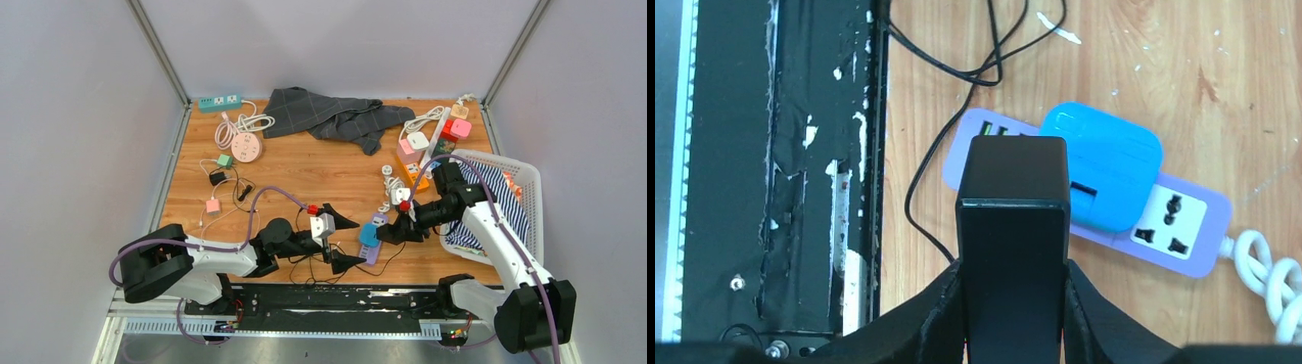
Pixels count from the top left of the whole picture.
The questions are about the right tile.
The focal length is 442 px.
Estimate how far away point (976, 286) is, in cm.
12.3
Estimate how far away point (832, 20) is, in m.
0.288
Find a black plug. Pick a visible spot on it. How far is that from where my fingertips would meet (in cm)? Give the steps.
Where the fingertips would meet: at (1015, 271), depth: about 14.9 cm
Black plug: at (1013, 256), depth: about 11.8 cm
Ahead = object depth - fingertip depth = 11.8 - 14.9 = -3.1 cm
Right of the fingertips: about 0.1 cm
Down from the fingertips: about -0.8 cm
Distance = sqrt(ahead^2 + right^2 + down^2) = sqrt((-3.1)^2 + 0.1^2 + (-0.8)^2) = 3.2 cm
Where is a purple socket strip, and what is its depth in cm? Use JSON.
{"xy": [1181, 226], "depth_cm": 23.9}
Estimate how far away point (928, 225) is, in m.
0.277
